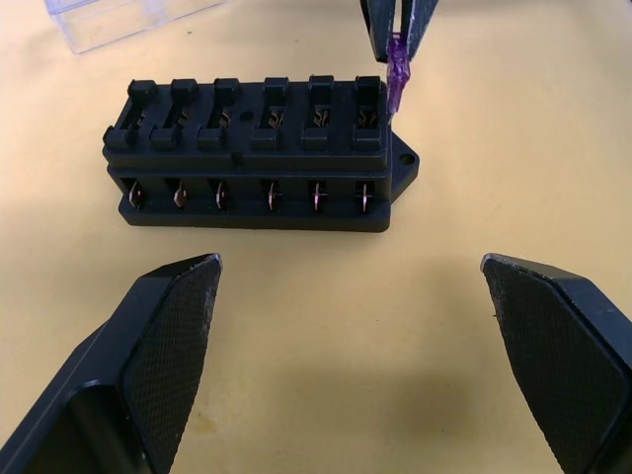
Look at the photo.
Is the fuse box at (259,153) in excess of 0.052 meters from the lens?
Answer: yes
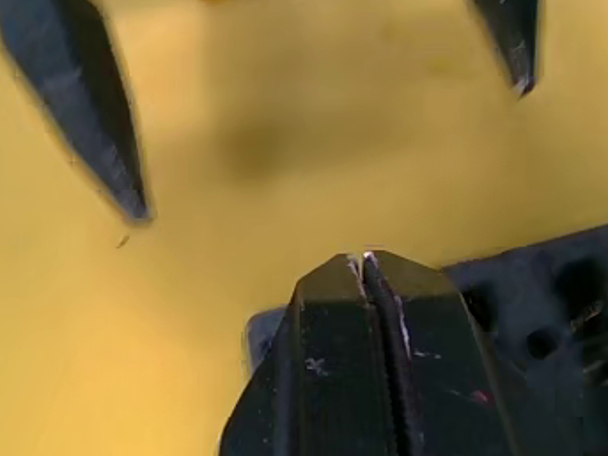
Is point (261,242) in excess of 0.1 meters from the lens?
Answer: yes
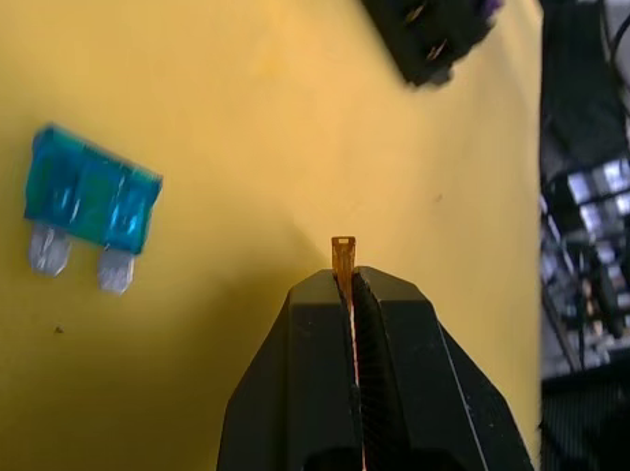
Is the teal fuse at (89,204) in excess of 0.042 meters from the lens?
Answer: yes
